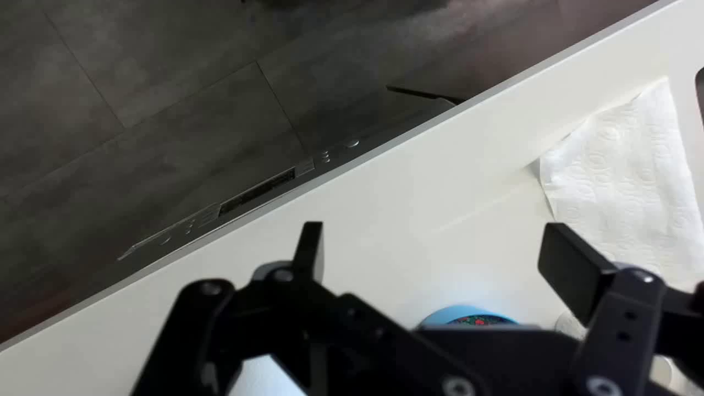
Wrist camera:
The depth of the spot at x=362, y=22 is 48.0in.
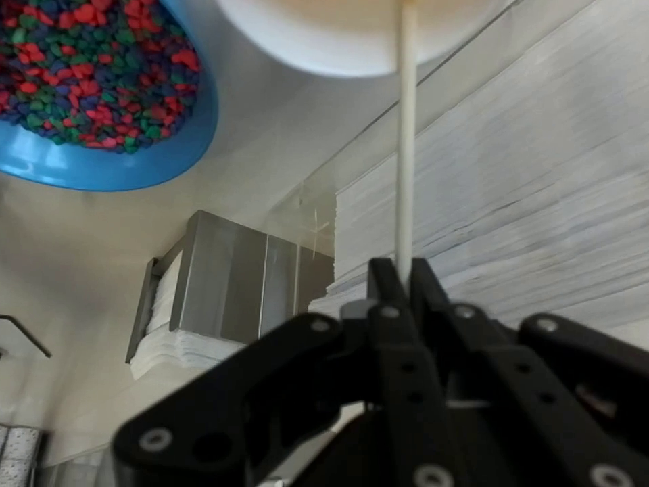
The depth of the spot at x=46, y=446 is 65.2in.
